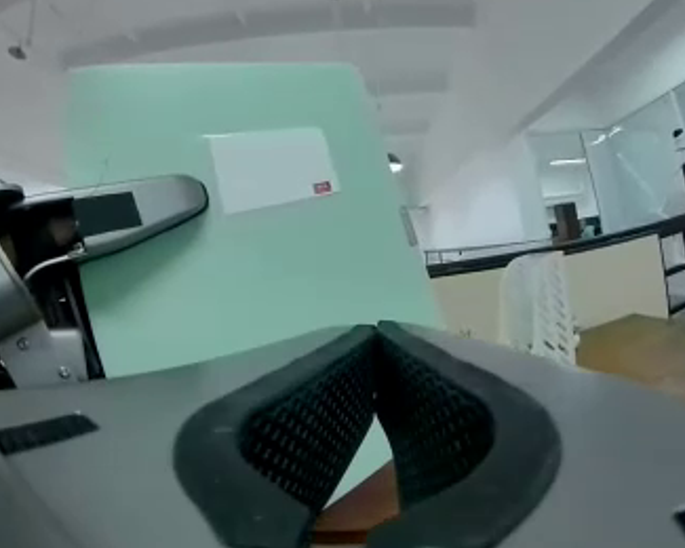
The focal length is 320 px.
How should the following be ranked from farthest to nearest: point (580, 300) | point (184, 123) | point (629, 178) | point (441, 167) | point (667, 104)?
point (441, 167), point (629, 178), point (667, 104), point (580, 300), point (184, 123)

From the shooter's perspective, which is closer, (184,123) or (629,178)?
(184,123)

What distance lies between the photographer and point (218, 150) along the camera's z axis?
20.5 cm

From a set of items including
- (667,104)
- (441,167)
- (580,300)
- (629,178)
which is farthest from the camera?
(441,167)

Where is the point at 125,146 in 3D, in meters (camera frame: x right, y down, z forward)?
(-0.144, -0.072, 0.178)

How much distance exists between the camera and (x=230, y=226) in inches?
8.26

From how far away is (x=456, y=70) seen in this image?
3574 millimetres

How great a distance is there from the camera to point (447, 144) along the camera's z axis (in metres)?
4.526

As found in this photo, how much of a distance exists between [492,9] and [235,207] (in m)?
3.674

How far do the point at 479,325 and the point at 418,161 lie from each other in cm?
602.3

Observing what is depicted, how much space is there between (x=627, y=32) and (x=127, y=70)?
2.336 metres

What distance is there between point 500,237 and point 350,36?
10.332ft

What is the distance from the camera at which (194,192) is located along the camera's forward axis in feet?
0.615

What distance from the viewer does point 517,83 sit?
2.287 meters

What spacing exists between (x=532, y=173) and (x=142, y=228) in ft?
12.829

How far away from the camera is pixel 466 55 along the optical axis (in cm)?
313.3

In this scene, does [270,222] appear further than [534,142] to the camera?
No

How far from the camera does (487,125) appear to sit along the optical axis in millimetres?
3112

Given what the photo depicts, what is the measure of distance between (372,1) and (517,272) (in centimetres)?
339.5

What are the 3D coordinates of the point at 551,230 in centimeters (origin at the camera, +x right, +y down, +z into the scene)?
(244.0, -37.7, 329.4)

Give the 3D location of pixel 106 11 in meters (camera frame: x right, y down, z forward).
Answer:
(-2.693, -2.504, 2.256)

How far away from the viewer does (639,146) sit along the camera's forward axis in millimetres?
2720

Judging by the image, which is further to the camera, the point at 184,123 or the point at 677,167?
the point at 677,167
